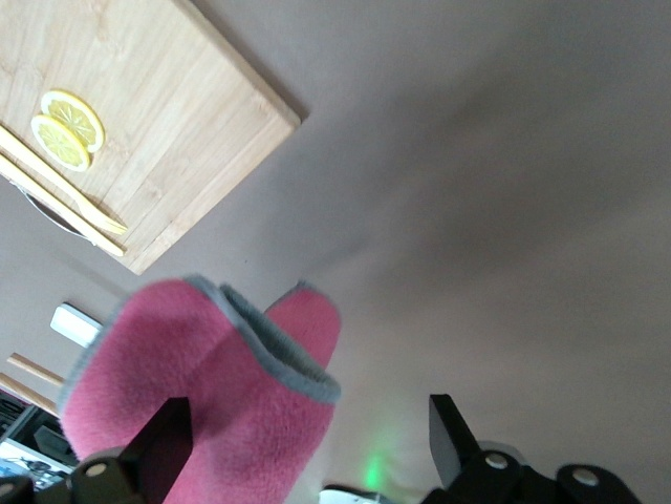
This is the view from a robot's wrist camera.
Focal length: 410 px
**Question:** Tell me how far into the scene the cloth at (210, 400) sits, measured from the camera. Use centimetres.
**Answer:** 16.1 centimetres

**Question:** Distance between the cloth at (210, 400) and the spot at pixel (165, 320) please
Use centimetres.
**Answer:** 3.8 centimetres

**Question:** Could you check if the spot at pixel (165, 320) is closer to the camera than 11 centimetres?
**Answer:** nope

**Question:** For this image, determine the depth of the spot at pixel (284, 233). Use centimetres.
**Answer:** 40.6 centimetres

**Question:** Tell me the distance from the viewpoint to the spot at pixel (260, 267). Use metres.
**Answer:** 0.454 metres

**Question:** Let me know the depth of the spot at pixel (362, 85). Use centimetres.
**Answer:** 28.4 centimetres

